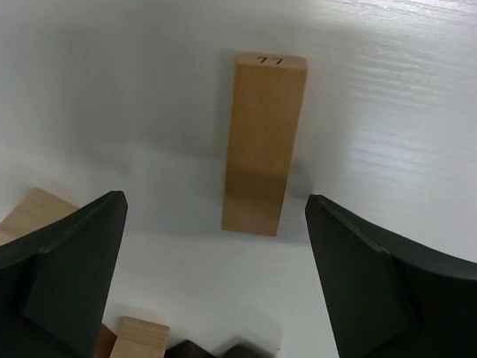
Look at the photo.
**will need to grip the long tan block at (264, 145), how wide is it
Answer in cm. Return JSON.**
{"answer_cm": 2.5}

